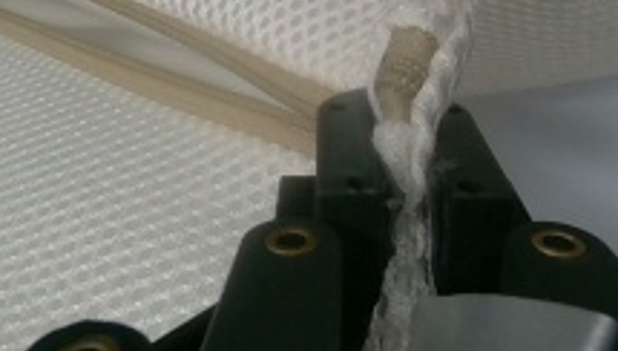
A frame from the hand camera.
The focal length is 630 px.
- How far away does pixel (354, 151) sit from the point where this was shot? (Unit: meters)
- Maybe 0.092 m.
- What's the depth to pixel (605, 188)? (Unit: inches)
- 7.4 in or so.
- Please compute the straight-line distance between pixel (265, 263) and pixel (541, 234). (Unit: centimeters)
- My estimate is 3.3 cm.
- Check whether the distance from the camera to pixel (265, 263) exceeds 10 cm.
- nope
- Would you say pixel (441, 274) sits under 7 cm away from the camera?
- nope
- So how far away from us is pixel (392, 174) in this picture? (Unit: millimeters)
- I'd estimate 91 mm.
